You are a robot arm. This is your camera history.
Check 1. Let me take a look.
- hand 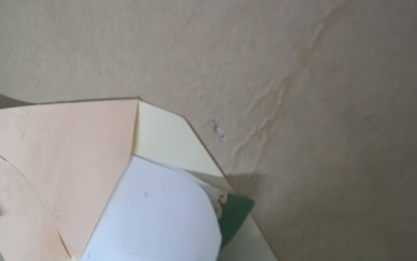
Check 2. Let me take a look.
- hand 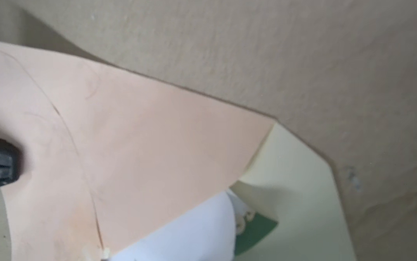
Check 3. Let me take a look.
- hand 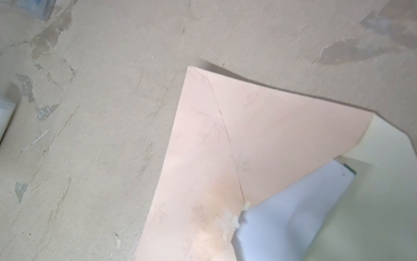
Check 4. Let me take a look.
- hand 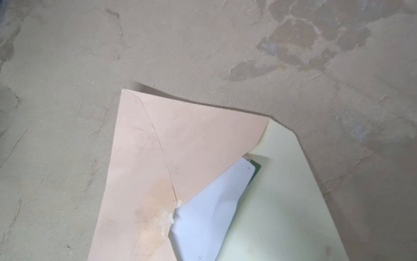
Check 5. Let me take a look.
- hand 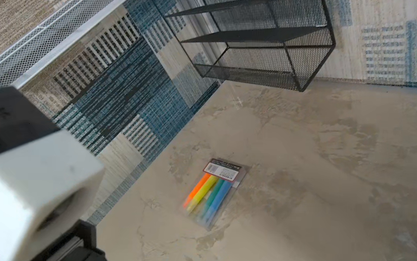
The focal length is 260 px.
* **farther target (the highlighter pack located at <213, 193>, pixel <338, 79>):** pixel <338, 79>
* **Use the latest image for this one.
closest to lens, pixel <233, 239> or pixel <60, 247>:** pixel <60, 247>
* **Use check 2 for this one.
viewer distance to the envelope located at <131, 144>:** 3.5 inches
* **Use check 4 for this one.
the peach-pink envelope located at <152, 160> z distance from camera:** 7.6 inches
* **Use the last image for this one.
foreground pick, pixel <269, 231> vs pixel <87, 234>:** pixel <87, 234>
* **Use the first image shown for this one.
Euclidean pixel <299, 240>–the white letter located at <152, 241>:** 2.1 inches
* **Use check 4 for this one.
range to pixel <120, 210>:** 7.6 inches
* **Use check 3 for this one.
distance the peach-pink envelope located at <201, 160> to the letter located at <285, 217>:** 2.4 inches
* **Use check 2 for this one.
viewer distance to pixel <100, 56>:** 3.6 inches
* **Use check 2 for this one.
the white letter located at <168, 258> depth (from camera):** 3.7 inches
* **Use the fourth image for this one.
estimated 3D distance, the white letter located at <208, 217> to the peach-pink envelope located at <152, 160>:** 2.2 inches
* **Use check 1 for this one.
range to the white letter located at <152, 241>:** 3.8 inches
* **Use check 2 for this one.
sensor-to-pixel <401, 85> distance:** 2.5 inches
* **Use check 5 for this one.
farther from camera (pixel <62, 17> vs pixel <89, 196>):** pixel <62, 17>
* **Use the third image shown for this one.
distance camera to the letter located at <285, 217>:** 5.8 inches
